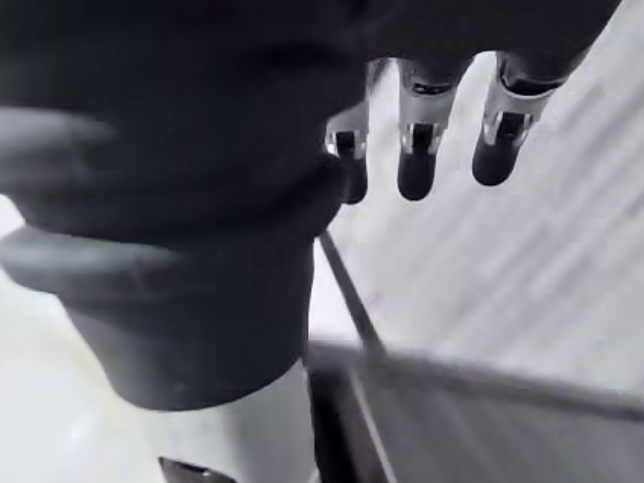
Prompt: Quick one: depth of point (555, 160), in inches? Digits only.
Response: 30.2

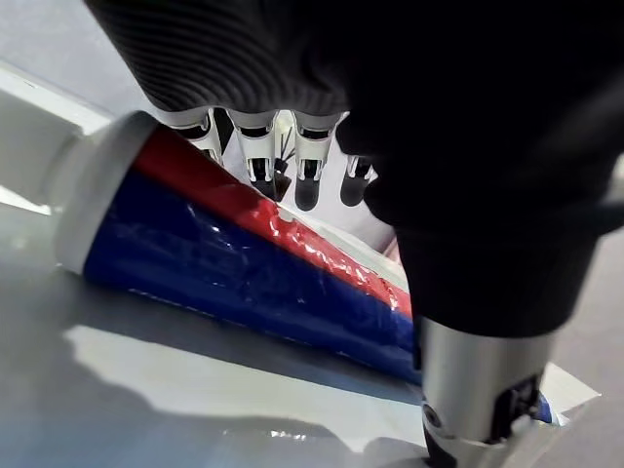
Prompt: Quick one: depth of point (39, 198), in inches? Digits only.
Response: 3.4

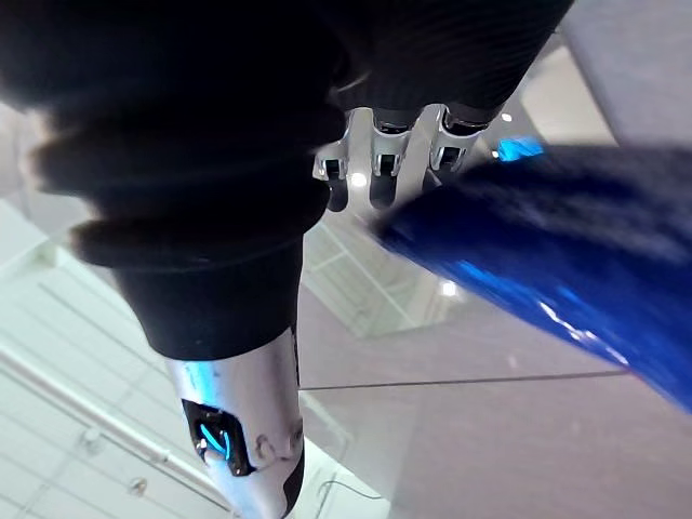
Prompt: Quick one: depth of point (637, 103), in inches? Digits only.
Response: 12.4

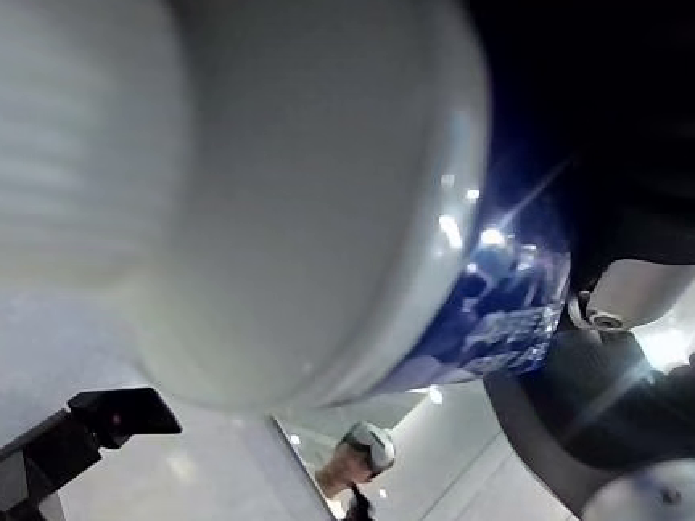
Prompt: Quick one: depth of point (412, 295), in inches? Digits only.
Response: 2.0

